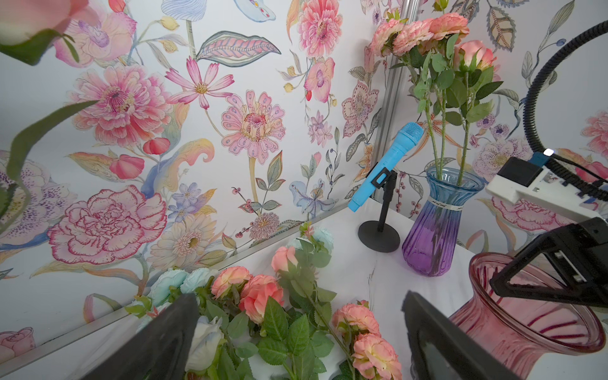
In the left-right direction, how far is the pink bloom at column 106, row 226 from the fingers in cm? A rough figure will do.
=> left by 32 cm
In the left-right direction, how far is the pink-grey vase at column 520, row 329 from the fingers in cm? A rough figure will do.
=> right by 19 cm
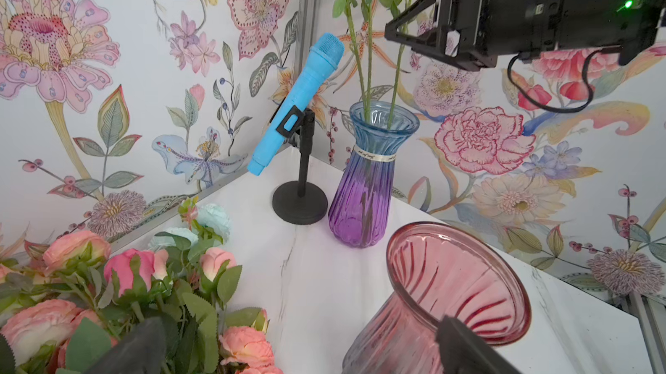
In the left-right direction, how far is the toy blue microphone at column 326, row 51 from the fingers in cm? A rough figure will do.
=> right by 4 cm
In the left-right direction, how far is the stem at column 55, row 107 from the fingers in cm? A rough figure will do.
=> left by 30 cm
